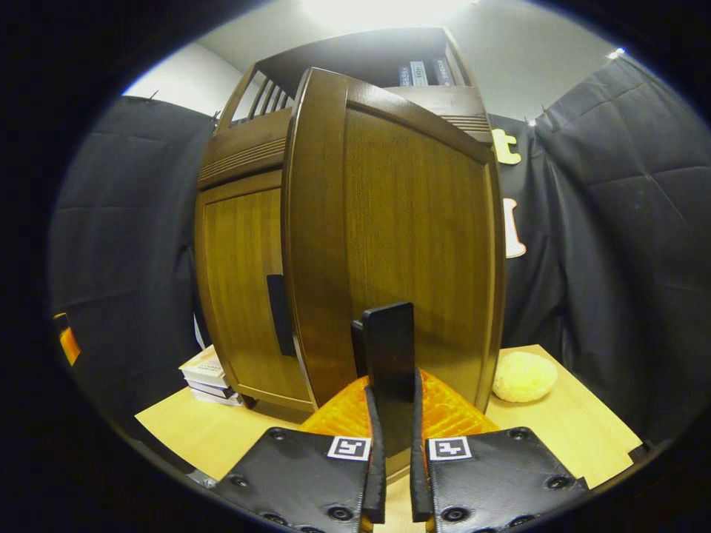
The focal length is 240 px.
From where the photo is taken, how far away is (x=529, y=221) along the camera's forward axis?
0.905 meters

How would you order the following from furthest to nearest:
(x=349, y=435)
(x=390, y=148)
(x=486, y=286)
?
(x=486, y=286), (x=390, y=148), (x=349, y=435)

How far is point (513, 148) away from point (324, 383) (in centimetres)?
142.0

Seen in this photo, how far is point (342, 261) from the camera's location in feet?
0.496

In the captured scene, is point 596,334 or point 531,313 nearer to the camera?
point 596,334

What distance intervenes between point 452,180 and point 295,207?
0.169 meters

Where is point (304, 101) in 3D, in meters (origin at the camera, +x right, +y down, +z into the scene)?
(-0.042, -0.128, 0.124)

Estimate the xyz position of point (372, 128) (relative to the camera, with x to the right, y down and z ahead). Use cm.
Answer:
(0.8, -12.5, 16.0)

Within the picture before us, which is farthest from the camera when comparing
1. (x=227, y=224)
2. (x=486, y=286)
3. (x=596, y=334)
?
(x=596, y=334)

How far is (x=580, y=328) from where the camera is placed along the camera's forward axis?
23.81 inches

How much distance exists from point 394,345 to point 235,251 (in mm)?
360

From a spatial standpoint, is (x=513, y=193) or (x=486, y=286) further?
(x=513, y=193)

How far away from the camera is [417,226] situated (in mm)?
195

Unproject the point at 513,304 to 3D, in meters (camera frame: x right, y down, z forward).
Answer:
(0.750, 0.209, 0.941)

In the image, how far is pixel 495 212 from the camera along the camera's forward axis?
0.898 feet

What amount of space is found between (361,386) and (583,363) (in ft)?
3.513

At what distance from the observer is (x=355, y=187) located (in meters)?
0.157

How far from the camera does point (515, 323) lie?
0.941m

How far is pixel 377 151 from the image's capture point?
0.536ft

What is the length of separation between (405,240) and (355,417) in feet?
0.492

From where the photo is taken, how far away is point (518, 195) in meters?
0.920

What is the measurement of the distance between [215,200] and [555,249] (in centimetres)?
127.7

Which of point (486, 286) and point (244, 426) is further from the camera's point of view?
point (244, 426)
